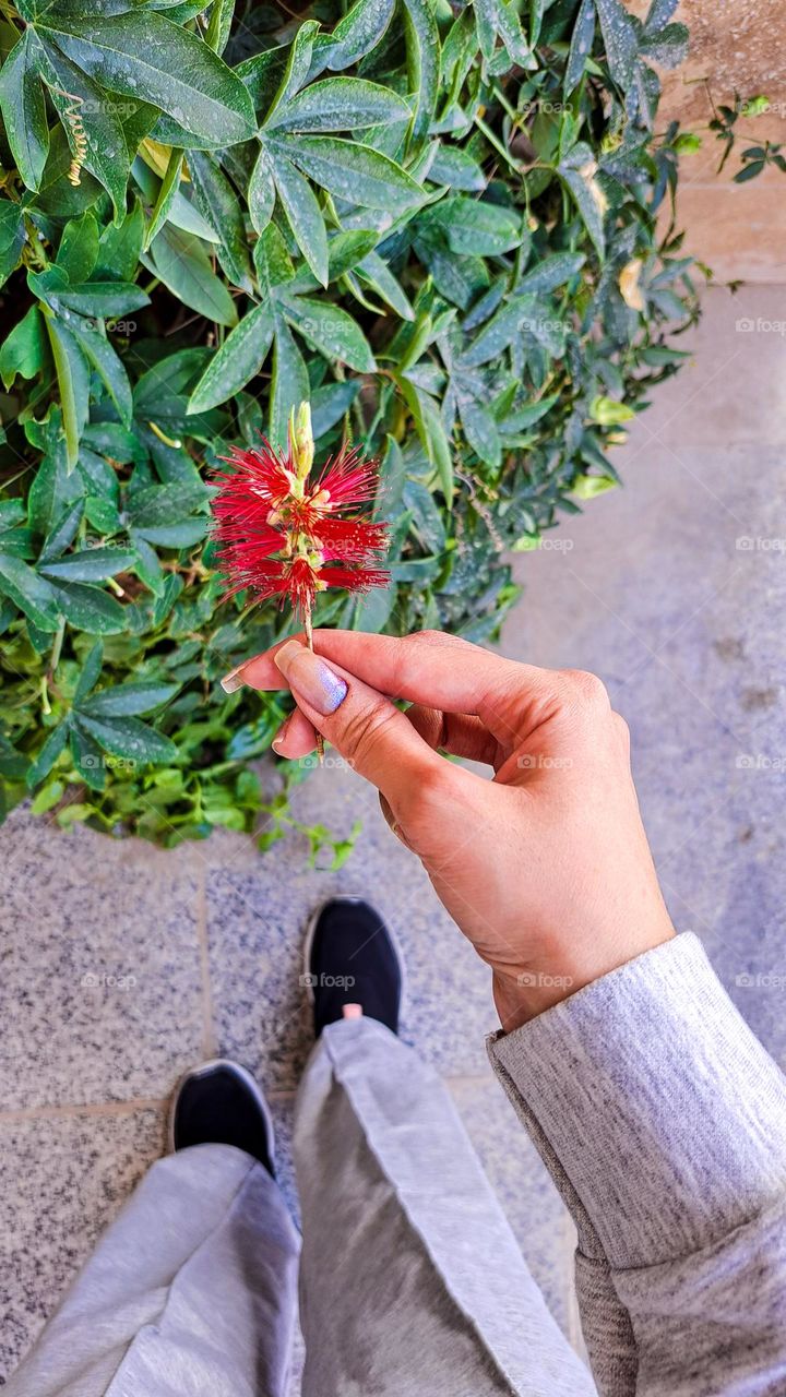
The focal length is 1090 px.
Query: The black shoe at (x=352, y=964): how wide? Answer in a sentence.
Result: The black shoe at (x=352, y=964) has a width of 8.3 cm.
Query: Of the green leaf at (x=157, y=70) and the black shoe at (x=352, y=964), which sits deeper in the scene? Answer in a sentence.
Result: Out of the green leaf at (x=157, y=70) and the black shoe at (x=352, y=964), the one further from the camera is the black shoe.
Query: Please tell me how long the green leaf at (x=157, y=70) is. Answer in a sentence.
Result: The overall length of the green leaf at (x=157, y=70) works out to 8.0 cm.
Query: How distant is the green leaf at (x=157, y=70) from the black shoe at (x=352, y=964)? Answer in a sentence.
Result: The estimated distance from the green leaf at (x=157, y=70) to the black shoe at (x=352, y=964) is 70.8 cm.
